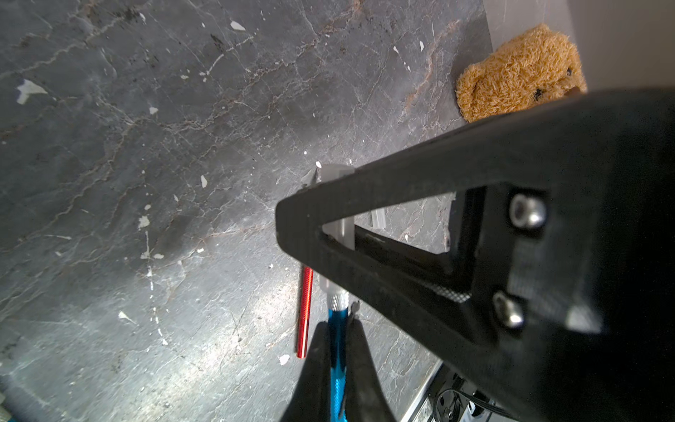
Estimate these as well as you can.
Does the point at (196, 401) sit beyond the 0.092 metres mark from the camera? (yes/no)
yes
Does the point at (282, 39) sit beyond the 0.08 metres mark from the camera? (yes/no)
yes
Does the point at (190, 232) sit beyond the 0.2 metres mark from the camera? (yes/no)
no
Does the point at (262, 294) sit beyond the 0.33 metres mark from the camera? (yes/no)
no
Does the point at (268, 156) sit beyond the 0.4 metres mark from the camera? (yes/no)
no
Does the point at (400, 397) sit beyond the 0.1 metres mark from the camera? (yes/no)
yes
